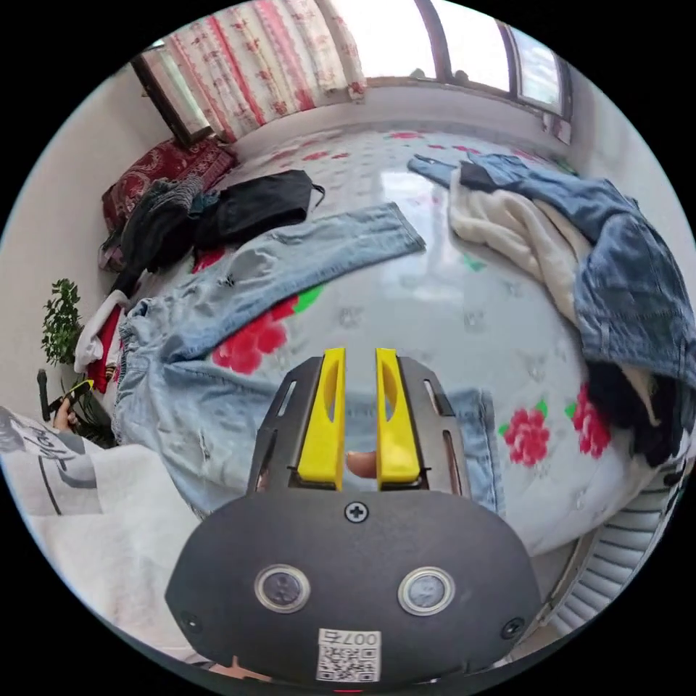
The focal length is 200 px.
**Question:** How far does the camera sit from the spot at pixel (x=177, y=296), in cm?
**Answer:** 65.2 cm or so.

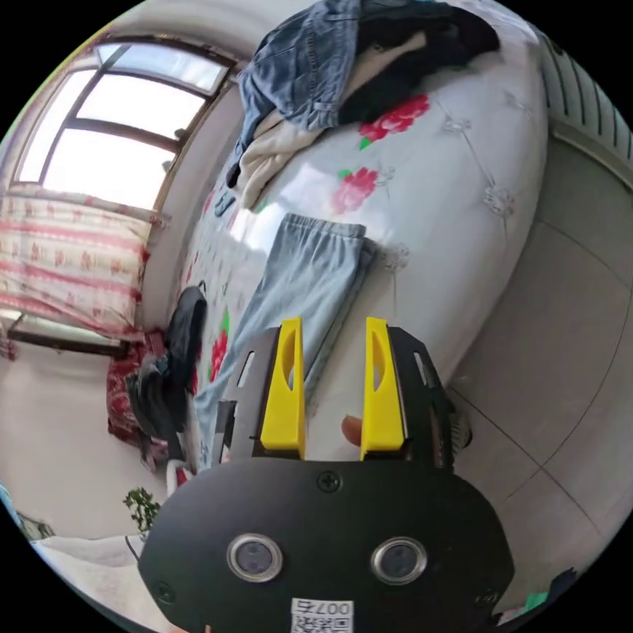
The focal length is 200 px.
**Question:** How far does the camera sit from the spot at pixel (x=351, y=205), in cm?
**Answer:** 33.1 cm or so.

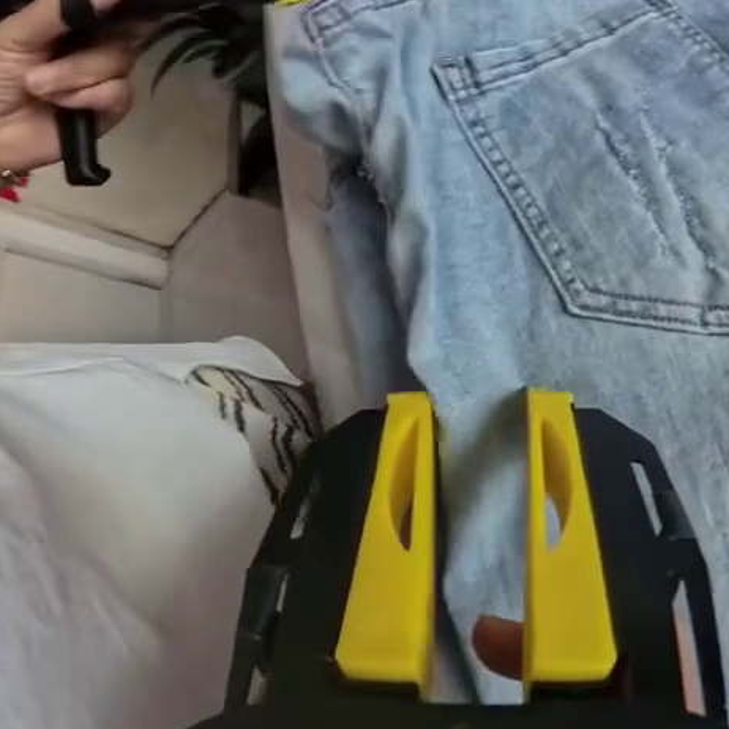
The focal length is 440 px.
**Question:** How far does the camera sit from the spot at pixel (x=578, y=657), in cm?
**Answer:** 5.1 cm or so.

